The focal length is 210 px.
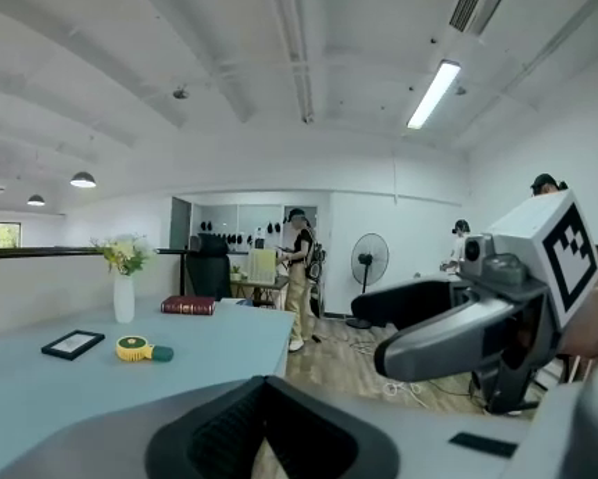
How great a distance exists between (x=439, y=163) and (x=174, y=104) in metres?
4.679

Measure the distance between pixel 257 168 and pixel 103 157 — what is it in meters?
4.050

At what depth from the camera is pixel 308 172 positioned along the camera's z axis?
3.474 metres

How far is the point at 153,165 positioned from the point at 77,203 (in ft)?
9.507

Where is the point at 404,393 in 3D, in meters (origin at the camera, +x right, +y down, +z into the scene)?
(0.897, 1.175, 1.353)

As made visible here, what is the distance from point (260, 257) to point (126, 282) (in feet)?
4.469

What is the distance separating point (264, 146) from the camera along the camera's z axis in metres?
3.570

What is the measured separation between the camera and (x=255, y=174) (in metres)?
3.530

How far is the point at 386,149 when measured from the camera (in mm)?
3455

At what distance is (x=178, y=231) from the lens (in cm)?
426.4

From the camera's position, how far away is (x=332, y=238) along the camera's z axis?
3.399m

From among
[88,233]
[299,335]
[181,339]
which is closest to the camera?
[181,339]

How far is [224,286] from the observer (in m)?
1.509

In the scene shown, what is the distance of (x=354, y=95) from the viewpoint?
9.592ft

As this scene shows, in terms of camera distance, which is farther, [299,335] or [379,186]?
[379,186]

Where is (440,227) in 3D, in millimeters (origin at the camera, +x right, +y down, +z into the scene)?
(2355, -263, 3302)

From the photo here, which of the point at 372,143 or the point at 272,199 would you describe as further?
the point at 272,199

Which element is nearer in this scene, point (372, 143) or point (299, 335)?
point (299, 335)

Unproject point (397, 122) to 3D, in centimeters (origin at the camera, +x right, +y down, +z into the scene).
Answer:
(170.1, -199.3, 336.6)

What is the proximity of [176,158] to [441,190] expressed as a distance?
4.843 m

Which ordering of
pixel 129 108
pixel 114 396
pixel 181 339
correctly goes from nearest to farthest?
pixel 114 396, pixel 181 339, pixel 129 108

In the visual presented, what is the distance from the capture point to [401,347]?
9.0 centimetres

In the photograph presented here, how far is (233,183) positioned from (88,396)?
366.1 cm
